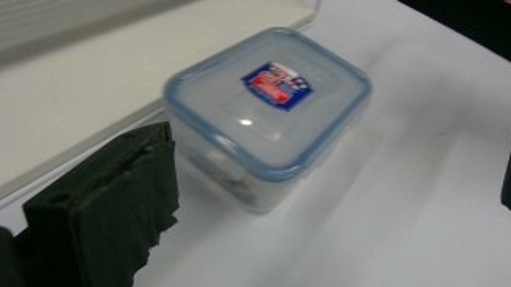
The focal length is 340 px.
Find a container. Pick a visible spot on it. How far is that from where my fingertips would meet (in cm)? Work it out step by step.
Where the fingertips would meet: pixel (336, 149), depth ≈ 11.4 cm
Container: pixel (264, 103), depth ≈ 19.9 cm
Ahead = object depth - fingertip depth = 19.9 - 11.4 = 8.5 cm
Right of the fingertips ≈ -3.5 cm
Down from the fingertips ≈ -2.1 cm
Straight-line distance = sqrt(ahead^2 + right^2 + down^2) = sqrt(8.5^2 + (-3.5)^2 + (-2.1)^2) = 9.4 cm
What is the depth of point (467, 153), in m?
0.302
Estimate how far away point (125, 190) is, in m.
0.068
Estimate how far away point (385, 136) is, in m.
0.287
